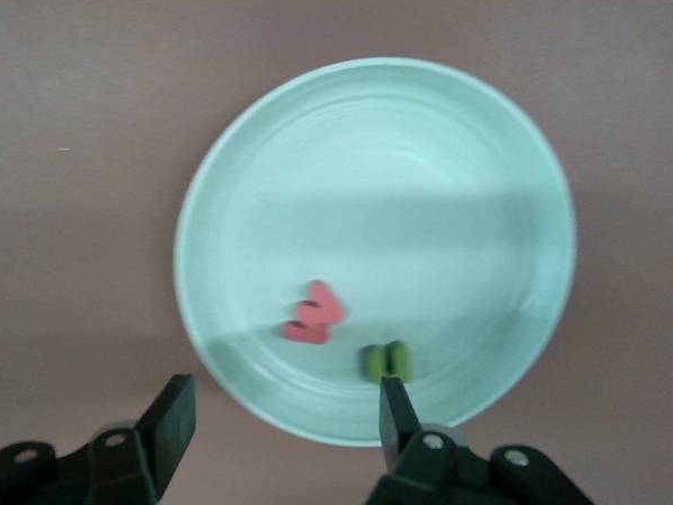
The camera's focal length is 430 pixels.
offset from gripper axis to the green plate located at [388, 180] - Right 2 in and up 3 in.
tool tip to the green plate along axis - 3 in.
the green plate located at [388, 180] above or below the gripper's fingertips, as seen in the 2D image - Above.
